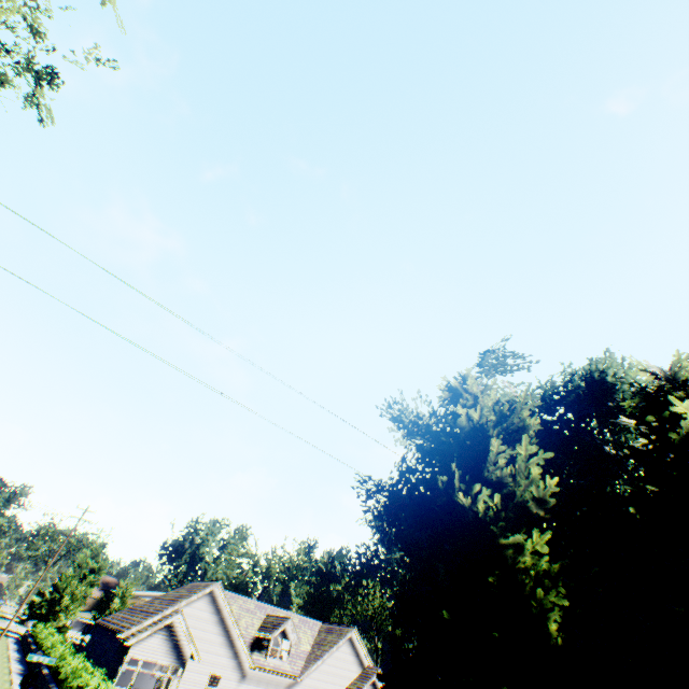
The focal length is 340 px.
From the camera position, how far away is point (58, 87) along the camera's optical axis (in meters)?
14.1

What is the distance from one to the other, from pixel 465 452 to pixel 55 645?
121 ft

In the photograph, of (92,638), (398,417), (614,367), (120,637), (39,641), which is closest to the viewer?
(614,367)

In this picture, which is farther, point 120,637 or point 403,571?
point 120,637

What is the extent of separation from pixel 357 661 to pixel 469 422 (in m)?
38.0

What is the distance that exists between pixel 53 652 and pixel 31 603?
53645 mm

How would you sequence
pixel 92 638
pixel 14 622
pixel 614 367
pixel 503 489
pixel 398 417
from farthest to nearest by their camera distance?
pixel 14 622
pixel 92 638
pixel 398 417
pixel 614 367
pixel 503 489

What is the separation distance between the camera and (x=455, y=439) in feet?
27.5

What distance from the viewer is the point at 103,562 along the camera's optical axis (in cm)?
4900

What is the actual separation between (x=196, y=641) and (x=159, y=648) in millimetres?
3120

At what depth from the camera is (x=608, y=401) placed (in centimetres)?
991

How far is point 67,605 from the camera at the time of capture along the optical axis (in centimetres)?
4188

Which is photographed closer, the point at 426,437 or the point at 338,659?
the point at 426,437

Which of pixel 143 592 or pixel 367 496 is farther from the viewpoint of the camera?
pixel 143 592

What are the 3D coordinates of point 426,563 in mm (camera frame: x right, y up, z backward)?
(1606, -4273, -6719)

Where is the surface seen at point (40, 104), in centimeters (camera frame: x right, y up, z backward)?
(-1268, 999, -1437)

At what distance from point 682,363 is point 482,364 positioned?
696 centimetres

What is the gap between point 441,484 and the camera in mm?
6996

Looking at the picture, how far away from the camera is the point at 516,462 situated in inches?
261

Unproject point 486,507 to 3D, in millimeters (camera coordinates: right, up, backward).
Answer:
(2641, -3042, -6426)

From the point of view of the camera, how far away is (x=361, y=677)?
31.7 meters

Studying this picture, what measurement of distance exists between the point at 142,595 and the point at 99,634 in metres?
40.6

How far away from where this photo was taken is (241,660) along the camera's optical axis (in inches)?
1070
